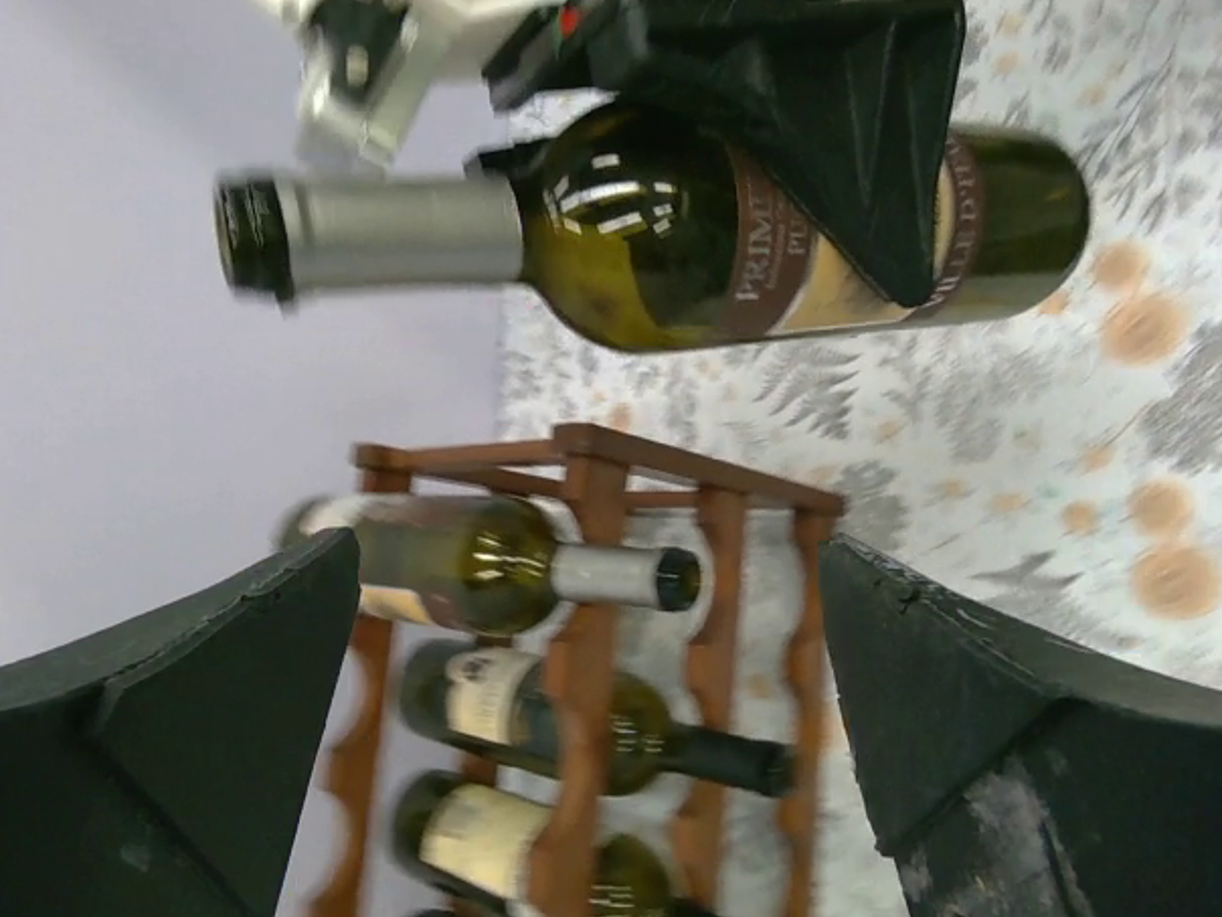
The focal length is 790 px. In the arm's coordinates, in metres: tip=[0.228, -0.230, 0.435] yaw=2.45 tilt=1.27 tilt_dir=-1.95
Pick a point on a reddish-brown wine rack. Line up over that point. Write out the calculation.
Reddish-brown wine rack: pixel (597, 458)
Going straight down, the gripper lands at: (1120, 635)
Error right in the picture ≈ -0.161 m
Error up in the picture ≈ 0.082 m
Picture right, in the arm's axes = (cos(yaw), sin(yaw)) = (cos(2.45), sin(2.45)) = (-0.770, 0.638)
Picture up, in the arm's axes = (-sin(yaw), cos(yaw)) = (-0.638, -0.770)
Move = error right · picture right + error up · picture up = -0.161 · (-0.770, 0.638) + 0.082 · (-0.638, -0.770) = (0.072, -0.166) m
New position = tip + move = (0.228, -0.230) + (0.072, -0.166) = (0.300, -0.396) m
Distance to move = √(0.072² + (-0.166)²) = 0.181 m
Lined up to begin with (within 0.02 m)? 0.181 ≥ 0.02, so no
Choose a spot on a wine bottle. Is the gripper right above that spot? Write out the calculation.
Wine bottle: pixel (656, 239)
Going straight down, the gripper lands at: (1120, 635)
Error right in the picture ≈ -0.013 m
Error up in the picture ≈ 0.089 m
Picture right, in the arm's axes = (cos(yaw), sin(yaw)) = (cos(2.45), sin(2.45)) = (-0.770, 0.638)
Picture up, in the arm's axes = (-sin(yaw), cos(yaw)) = (-0.638, -0.770)
Move = error right · picture right + error up · picture up = -0.013 · (-0.770, 0.638) + 0.089 · (-0.638, -0.770) = (-0.047, -0.077) m
New position = tip + move = (0.228, -0.230) + (-0.047, -0.077) = (0.181, -0.307) m
Distance to move = √((-0.047)² + (-0.077)²) = 0.090 m
Lined up (within 0.02 m)? 0.090 ≥ 0.02, so no
